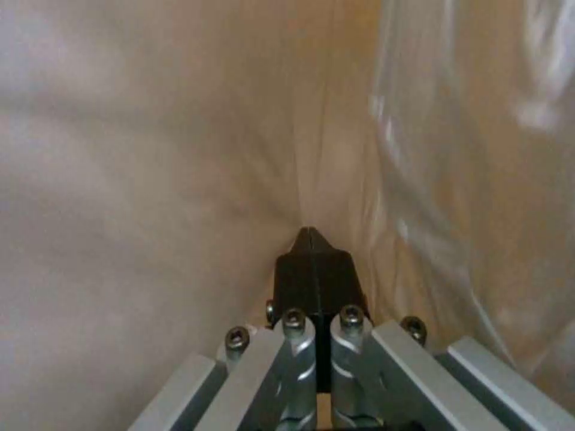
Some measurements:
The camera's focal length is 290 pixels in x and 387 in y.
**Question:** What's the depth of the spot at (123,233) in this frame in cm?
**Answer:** About 11.1cm

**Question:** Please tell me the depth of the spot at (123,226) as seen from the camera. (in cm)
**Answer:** About 11.1cm

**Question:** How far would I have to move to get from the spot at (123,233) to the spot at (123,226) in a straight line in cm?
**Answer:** About 0.2cm

